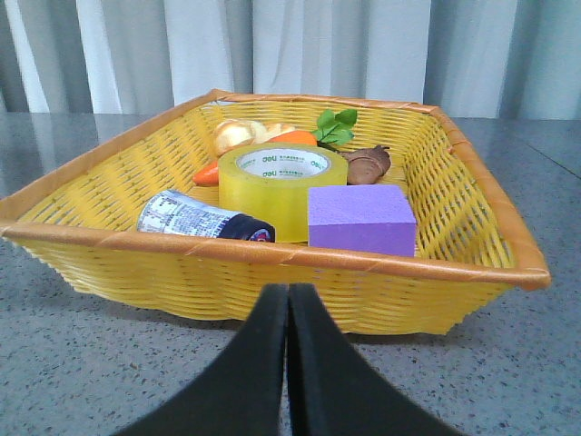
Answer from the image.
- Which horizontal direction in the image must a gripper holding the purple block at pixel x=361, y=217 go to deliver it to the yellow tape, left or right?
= left
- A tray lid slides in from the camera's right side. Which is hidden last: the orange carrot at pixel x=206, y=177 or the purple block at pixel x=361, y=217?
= the orange carrot
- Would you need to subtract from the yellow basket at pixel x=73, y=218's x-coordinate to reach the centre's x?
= no
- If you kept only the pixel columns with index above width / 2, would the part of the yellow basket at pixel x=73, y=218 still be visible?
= no
